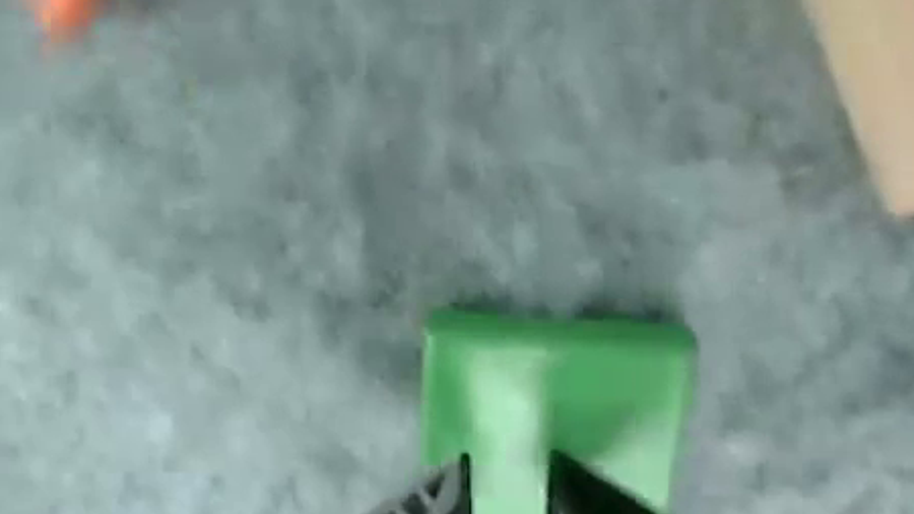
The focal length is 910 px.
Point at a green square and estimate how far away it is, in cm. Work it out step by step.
Position in the image: (561, 389)
Opposite edges: (421, 429), (678, 440)
Apparent span = √((678 - 421)² + (440 - 429)²) = 257 px
Actual span ≈ 3.5 cm
Depth = focal length × actual span / apparent span = 910 × 3.5 / 257 = 12.4 cm
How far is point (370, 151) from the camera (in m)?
0.111
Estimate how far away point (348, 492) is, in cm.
13.4
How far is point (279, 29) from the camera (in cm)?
10.4
